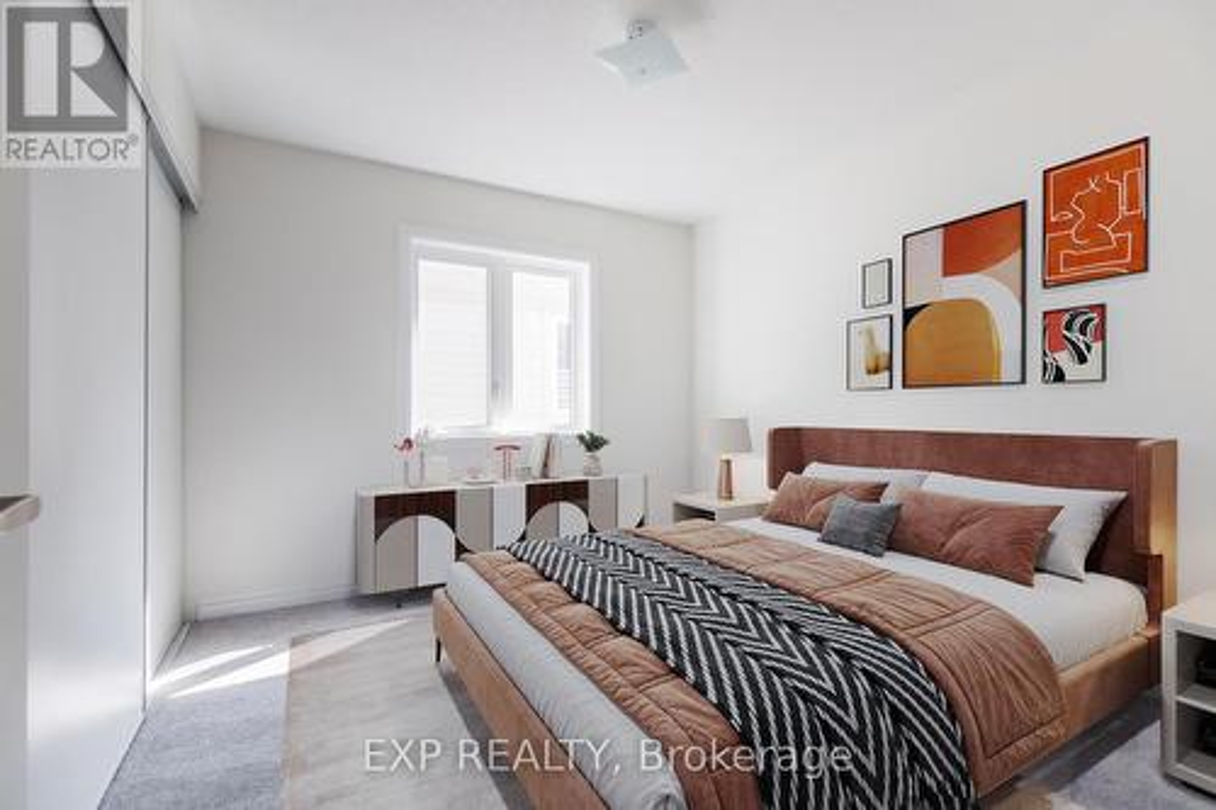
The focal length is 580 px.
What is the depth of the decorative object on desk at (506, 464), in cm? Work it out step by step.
Opposite edges: (507, 443), (507, 481)
Actual size ≈ 26.4 cm
Apparent size = 481 - 443 = 38 px
Distance from the camera = focal length * actual size / apparent size = 580 * 26.4 / 38 = 402.9 cm
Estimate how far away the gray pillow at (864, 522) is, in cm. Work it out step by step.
Opposite edges: (827, 514), (892, 532)
Actual size ≈ 31.0 cm
Apparent size = sqrt((892 - 827)^2 + (532 - 514)^2) = 67 px
Distance from the camera = focal length * actual size / apparent size = 580 * 31.0 / 67 = 268.4 cm
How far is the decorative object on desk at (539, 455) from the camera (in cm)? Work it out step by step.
Opposite edges: (544, 433), (536, 478)
Actual size ≈ 31.8 cm
Apparent size = sqrt((544 - 536)^2 + (478 - 433)^2) = 46 px
Distance from the camera = focal length * actual size / apparent size = 580 * 31.8 / 46 = 401.0 cm
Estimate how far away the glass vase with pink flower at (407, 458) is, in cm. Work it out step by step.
Opposite edges: (404, 436), (412, 486)
Actual size ≈ 32.3 cm
Apparent size = sqrt((412 - 404)^2 + (486 - 436)^2) = 51 px
Distance from the camera = focal length * actual size / apparent size = 580 * 32.3 / 51 = 367.3 cm
